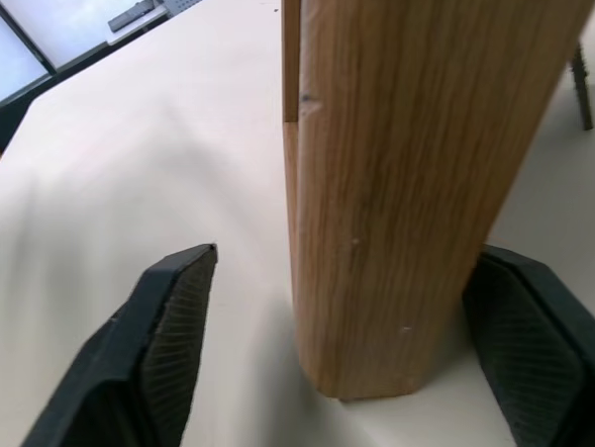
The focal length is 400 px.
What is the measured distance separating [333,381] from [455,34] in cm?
7.3

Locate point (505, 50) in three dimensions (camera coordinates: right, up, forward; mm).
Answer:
(26, 22, 49)

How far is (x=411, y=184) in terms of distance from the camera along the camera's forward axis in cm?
5.7

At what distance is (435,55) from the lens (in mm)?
50

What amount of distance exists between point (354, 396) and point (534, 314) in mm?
45

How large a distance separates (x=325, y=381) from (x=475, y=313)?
0.118ft

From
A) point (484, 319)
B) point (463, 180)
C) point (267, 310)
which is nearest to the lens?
point (463, 180)

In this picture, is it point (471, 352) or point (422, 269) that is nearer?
point (422, 269)

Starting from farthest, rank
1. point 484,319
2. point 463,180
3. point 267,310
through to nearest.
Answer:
point 267,310 > point 484,319 > point 463,180

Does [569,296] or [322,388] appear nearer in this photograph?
[569,296]

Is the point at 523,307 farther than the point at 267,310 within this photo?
No

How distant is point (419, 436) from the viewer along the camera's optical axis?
0.087 meters

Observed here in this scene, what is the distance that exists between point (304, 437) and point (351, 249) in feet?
0.188

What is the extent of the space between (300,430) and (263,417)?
1.1cm

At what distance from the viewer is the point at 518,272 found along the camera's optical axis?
2.85 inches

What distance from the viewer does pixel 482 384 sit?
0.088m

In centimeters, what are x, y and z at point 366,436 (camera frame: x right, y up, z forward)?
(1.6, -4.9, 9.2)

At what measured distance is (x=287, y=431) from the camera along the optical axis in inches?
3.85

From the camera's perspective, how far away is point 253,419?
102mm

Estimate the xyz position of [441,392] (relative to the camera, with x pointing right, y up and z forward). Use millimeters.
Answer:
(33, -39, 91)

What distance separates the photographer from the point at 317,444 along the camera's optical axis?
94mm

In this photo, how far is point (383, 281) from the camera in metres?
0.067

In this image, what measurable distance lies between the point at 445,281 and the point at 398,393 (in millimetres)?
38
